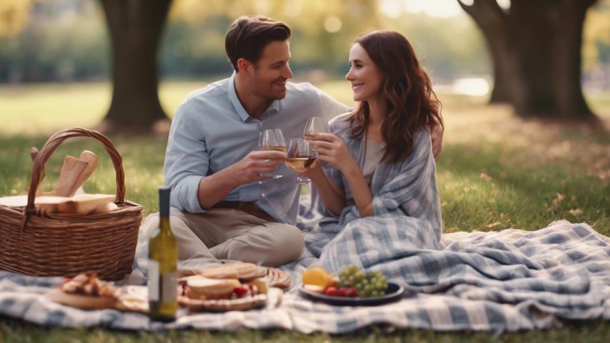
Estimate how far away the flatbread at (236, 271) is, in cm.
420.7
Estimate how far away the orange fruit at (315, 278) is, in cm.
424.6
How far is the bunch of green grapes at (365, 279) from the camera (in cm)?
408.2
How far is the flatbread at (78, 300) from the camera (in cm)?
385.5
